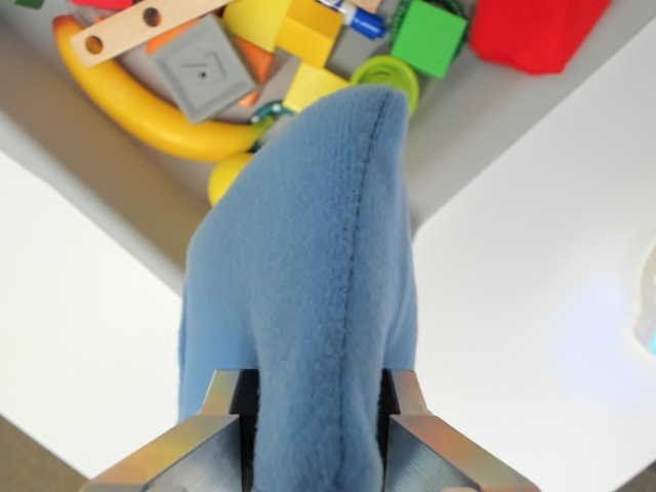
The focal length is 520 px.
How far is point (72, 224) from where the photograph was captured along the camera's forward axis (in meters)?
0.472

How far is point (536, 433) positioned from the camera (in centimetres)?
55.4

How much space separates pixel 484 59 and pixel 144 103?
0.892 feet

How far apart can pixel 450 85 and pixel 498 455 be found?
15.37 inches

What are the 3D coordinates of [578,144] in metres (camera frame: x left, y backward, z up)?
(-0.214, -0.462, 0.092)

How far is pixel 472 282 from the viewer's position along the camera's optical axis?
19.71 inches

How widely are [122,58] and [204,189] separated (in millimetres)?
123

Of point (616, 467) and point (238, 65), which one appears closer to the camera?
point (238, 65)

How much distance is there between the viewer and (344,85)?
1.382ft

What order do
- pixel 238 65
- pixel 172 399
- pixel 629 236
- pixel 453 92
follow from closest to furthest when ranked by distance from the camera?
pixel 238 65 → pixel 453 92 → pixel 629 236 → pixel 172 399

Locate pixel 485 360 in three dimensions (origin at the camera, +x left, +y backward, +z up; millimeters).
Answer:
(-151, -527, -114)

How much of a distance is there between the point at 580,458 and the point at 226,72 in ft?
1.734

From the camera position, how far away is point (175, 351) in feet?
1.676

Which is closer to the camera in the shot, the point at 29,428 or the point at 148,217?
the point at 148,217

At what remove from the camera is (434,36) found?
1.313ft

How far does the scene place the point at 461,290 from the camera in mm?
503

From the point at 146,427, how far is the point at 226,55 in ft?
1.257

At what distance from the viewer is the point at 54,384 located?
52.2 cm

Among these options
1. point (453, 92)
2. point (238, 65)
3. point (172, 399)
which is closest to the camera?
point (238, 65)

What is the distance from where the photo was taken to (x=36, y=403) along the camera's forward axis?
52.8 cm

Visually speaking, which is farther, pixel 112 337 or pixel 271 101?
pixel 112 337

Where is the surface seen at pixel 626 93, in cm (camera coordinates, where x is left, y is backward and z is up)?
(-24.9, -44.9, 13.2)

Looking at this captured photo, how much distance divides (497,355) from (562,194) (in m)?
0.170
